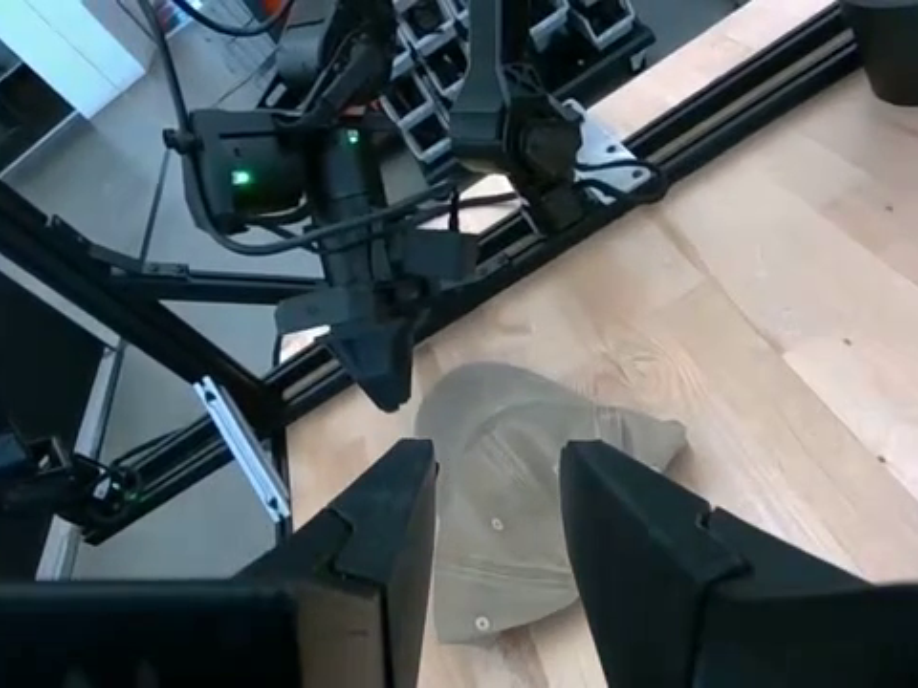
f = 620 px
Distance from the claw tips to the beige hat located at column 500, row 417 is estimated at 33.8 cm.
